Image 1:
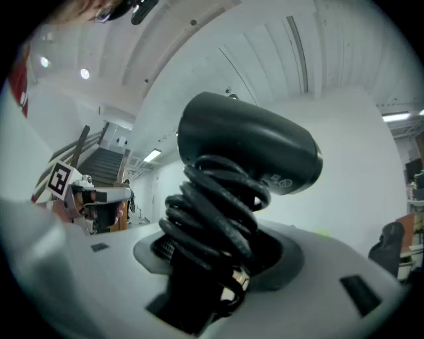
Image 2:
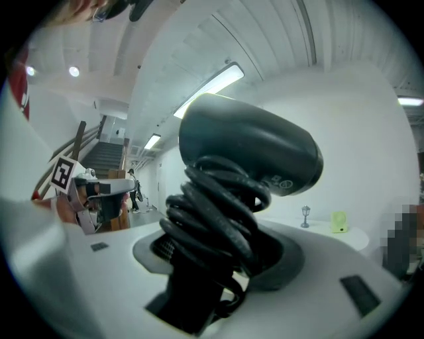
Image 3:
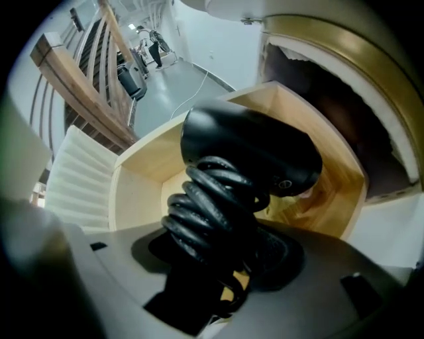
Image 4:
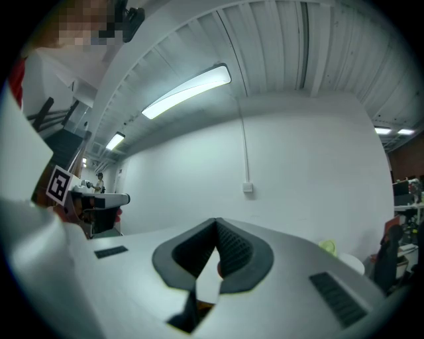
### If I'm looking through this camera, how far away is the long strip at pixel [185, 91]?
~2.8 feet

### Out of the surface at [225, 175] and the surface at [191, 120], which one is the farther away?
The surface at [191, 120]

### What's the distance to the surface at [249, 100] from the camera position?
~3.9 feet

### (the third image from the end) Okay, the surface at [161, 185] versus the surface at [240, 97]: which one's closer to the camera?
The surface at [240, 97]

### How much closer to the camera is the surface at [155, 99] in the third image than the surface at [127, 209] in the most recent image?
2.0 feet

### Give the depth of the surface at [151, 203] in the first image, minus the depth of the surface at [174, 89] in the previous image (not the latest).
6.9 feet

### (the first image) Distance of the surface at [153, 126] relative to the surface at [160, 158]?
~6.3 feet

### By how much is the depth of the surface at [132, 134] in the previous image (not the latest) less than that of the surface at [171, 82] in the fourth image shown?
0.9 feet

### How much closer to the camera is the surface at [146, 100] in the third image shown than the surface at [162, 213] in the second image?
5.8 feet

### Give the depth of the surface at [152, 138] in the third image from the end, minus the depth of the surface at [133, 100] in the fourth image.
3.3 feet

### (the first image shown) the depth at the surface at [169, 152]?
~10.2 feet

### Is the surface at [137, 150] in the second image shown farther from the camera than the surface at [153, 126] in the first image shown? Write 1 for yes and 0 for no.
1

